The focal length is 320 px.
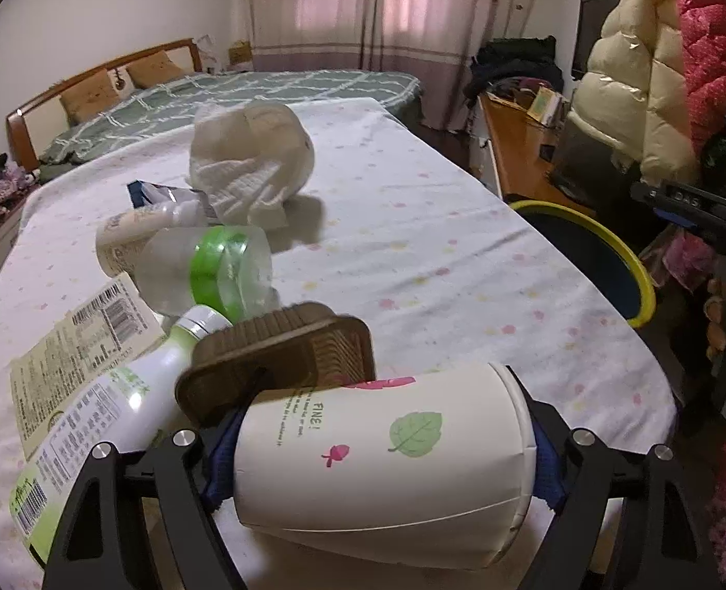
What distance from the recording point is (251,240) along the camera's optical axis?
16.0 centimetres

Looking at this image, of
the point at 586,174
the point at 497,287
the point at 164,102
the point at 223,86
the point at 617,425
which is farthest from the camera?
the point at 223,86

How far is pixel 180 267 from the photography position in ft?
0.481

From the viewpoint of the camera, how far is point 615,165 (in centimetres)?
46.6

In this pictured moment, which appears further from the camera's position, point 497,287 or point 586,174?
point 586,174

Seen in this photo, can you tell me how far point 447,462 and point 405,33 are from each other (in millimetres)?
3202

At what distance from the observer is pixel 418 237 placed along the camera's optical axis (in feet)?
0.785

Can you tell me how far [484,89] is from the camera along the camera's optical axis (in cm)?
180.2

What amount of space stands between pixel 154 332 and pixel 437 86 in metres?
2.997

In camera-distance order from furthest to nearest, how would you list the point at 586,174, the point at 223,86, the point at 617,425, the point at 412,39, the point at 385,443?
the point at 412,39 → the point at 223,86 → the point at 586,174 → the point at 617,425 → the point at 385,443

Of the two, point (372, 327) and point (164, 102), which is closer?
point (372, 327)

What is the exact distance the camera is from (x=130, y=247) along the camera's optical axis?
0.565ft

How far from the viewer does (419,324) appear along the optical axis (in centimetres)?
18.3

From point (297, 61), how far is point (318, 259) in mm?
3308

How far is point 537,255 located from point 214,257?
236mm

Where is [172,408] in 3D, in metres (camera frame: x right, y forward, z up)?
(-0.074, 0.101, -0.044)

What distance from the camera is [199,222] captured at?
0.193 m

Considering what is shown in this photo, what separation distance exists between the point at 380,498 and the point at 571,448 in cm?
5.1

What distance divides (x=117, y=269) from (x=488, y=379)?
234 millimetres

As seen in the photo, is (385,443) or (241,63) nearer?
(385,443)

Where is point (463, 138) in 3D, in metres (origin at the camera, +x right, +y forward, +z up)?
(0.879, 2.470, 1.385)

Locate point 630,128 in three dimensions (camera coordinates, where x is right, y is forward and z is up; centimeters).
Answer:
(42.0, 31.5, 26.4)

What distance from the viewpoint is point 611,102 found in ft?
1.064
